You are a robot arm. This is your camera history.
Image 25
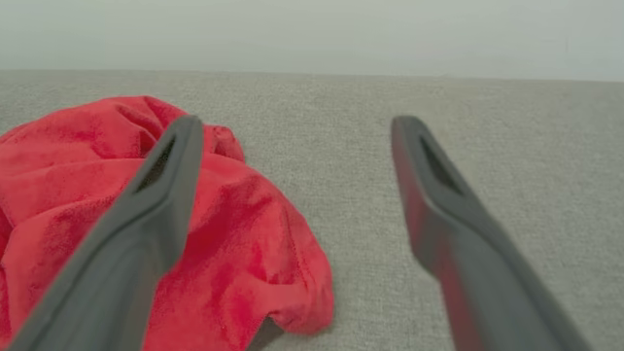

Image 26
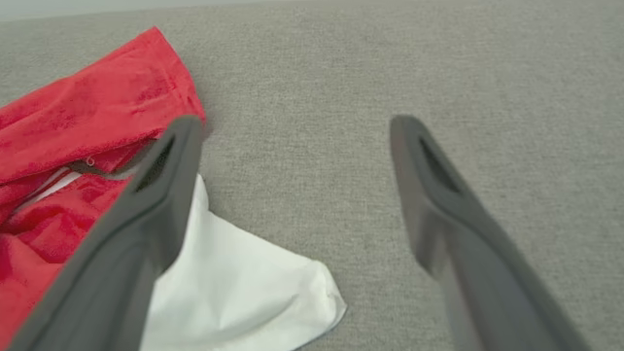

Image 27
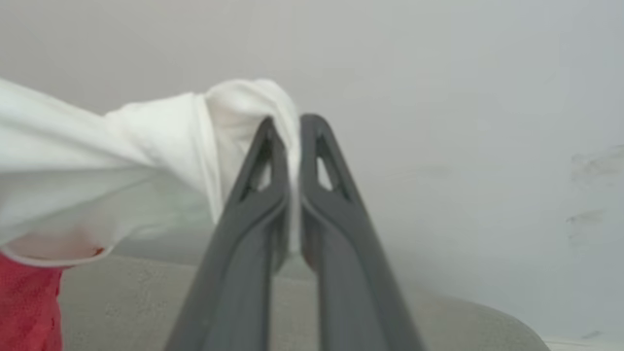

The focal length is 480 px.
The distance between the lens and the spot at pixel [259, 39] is 18.7 in.
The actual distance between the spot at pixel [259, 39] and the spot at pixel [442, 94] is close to 8.3 in.
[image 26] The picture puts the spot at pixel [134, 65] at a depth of 12.7 in.
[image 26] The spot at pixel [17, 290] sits 8.8 in from the camera.
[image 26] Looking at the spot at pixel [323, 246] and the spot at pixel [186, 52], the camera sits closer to the spot at pixel [323, 246].
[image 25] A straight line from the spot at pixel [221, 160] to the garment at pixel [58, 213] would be 4.1 in long.
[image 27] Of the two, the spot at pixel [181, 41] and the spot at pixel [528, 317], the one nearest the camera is the spot at pixel [181, 41].
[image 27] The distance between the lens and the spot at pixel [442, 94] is 20.6 in.
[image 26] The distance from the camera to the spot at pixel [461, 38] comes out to 15.0 in.
